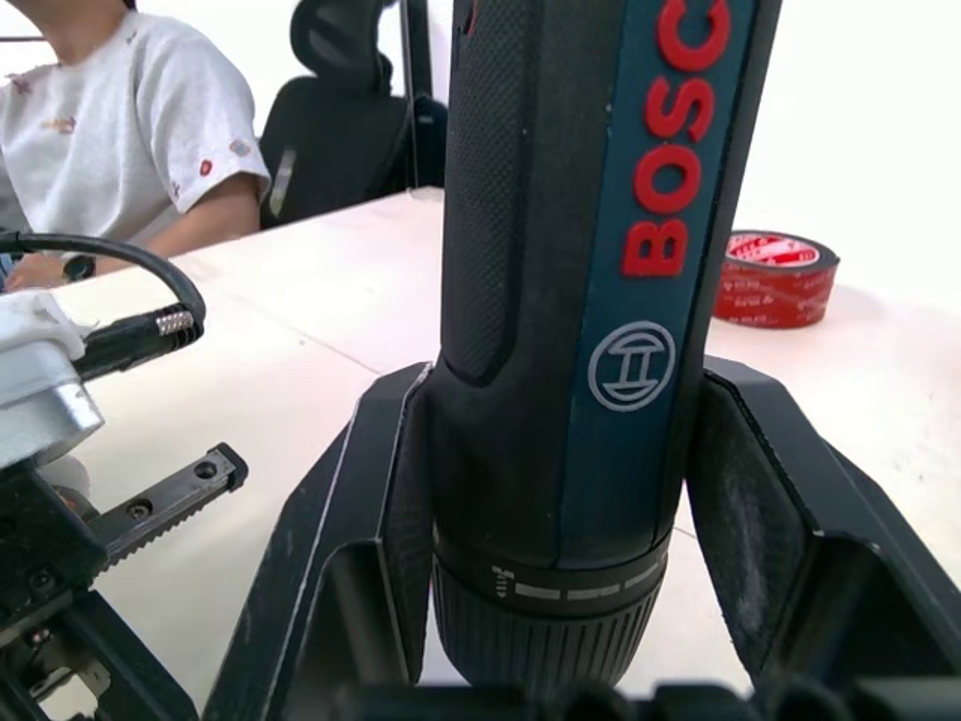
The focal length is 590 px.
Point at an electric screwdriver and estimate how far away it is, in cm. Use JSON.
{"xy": [602, 113], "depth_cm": 5.9}
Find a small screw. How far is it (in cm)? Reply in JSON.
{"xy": [204, 469], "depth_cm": 18.5}
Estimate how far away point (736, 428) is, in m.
0.072
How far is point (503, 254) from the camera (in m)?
0.066
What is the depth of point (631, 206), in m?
0.062
